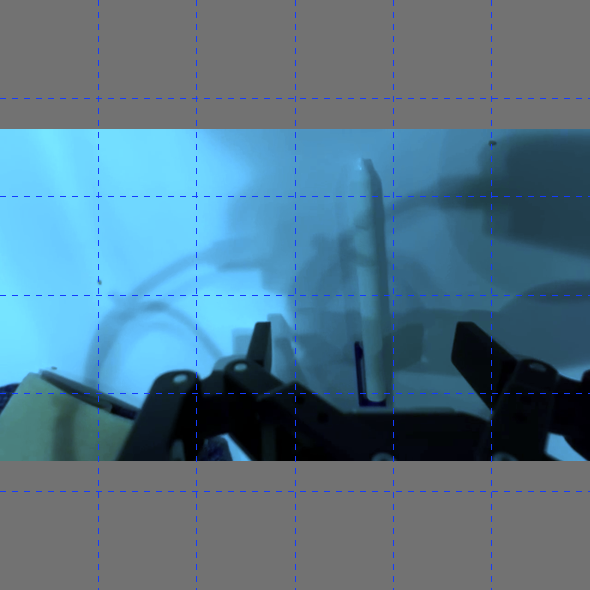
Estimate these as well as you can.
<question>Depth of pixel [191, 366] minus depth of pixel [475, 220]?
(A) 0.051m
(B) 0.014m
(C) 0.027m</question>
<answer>(C)</answer>
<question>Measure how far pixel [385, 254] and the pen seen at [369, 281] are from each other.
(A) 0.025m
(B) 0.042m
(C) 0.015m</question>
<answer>(C)</answer>
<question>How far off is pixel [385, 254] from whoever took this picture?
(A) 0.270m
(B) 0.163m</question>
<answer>(B)</answer>
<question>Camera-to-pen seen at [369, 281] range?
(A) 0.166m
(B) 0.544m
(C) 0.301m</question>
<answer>(A)</answer>
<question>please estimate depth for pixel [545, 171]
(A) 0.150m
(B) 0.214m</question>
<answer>(A)</answer>
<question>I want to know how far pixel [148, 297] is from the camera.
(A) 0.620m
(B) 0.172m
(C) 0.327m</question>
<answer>(B)</answer>
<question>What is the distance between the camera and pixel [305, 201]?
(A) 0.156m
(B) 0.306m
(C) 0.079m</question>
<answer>(A)</answer>
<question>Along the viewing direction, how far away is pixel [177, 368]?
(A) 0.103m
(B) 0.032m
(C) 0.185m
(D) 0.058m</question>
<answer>(C)</answer>
